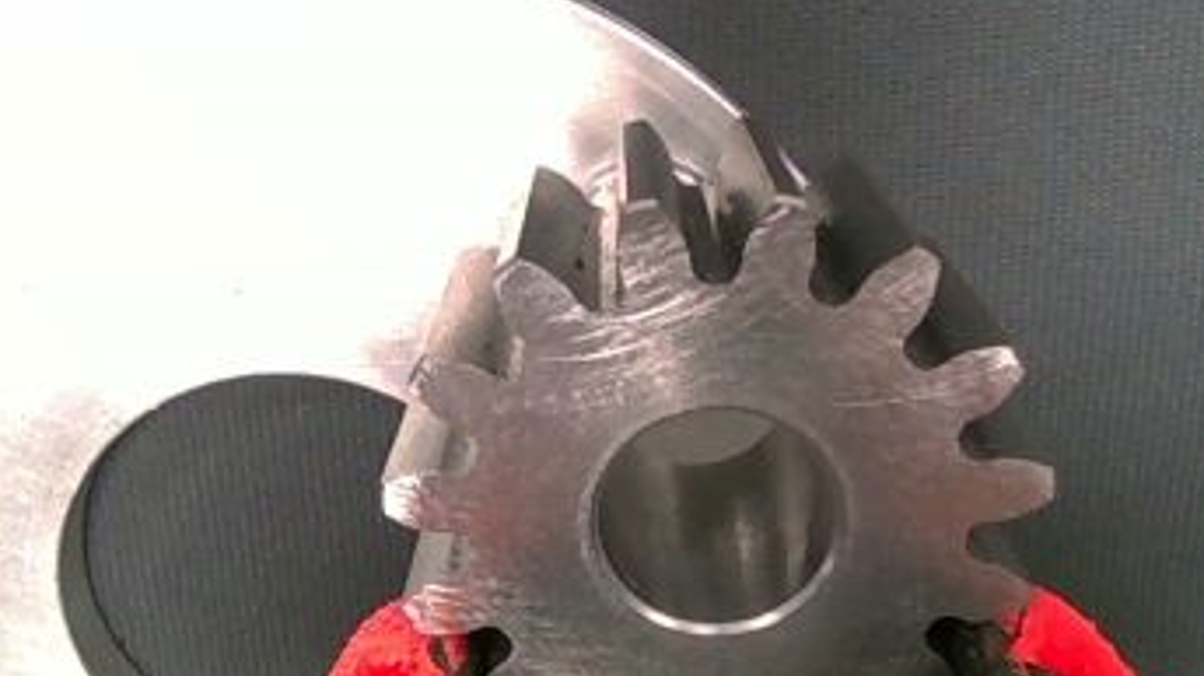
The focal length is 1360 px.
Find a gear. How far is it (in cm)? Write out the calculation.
Pixel: (607, 383)
Endpoints: (453, 299), (925, 631)
Span in pixels = sqrt((925 - 453)^2 + (631 - 299)^2) = 577 px
Physical span: about 3.7 cm
Distance = focal length * physical span / span in pixels = 1360 * 3.7 / 577 = 8.7 cm
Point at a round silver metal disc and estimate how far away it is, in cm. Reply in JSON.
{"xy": [155, 166], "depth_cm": 12.8}
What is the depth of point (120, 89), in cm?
12.6
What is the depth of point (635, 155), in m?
0.098
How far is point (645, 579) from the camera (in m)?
0.086
